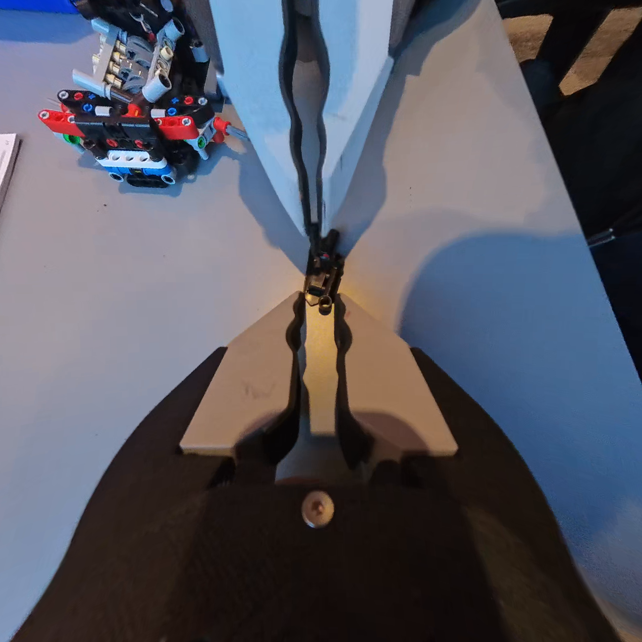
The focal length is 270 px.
<question>which of the spot at (360, 227) and the small black Lego sub-assembly at (324, 273) does the camera see from farther away
Tell me briefly.</question>
<answer>the spot at (360, 227)</answer>
<question>What depth does the camera see the grey table at (139, 278) at? No need to be exact. Tell me briefly.</question>
<answer>Depth: 16 centimetres.</answer>
<question>Hey, which is nearer the camera, the spot at (571, 173) or the large built model at (128, 114)? Answer in a sentence.</question>
<answer>The large built model at (128, 114) is nearer.</answer>
